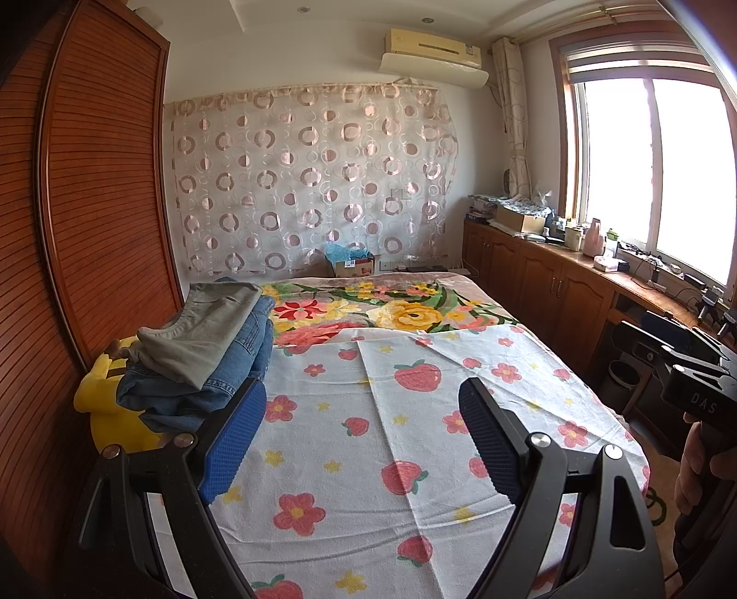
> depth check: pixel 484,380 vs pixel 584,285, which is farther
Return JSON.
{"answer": "pixel 584,285"}
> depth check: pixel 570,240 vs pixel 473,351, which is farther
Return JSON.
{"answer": "pixel 570,240"}
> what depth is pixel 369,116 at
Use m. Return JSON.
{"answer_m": 1.67}
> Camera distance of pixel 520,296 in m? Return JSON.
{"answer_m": 1.65}
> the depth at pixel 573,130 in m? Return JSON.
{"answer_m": 1.25}
